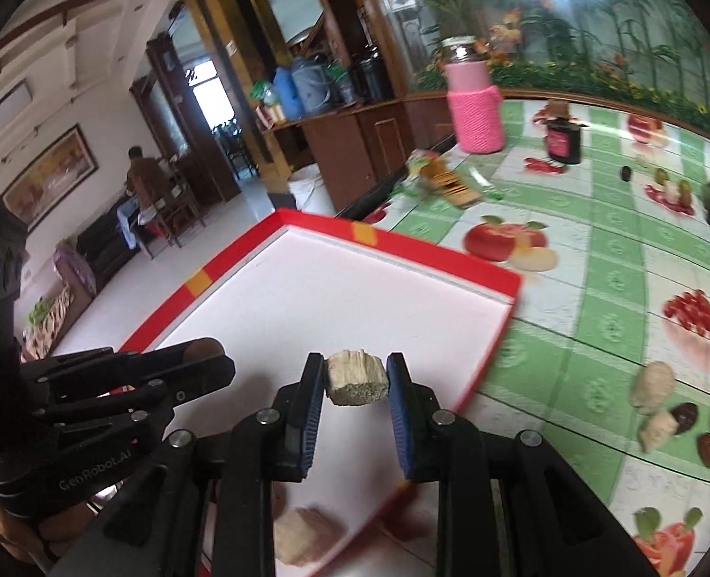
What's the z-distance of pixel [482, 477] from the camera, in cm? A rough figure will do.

Around 5 centimeters.

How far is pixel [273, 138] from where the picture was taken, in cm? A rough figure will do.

Depth: 179 centimeters.

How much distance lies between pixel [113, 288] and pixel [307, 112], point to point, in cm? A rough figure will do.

Around 315 centimeters.

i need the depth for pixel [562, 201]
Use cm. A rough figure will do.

25 centimeters from the camera.

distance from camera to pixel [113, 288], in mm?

It's roughly 2671 millimeters from the lens.

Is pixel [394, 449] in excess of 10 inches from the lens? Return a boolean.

False

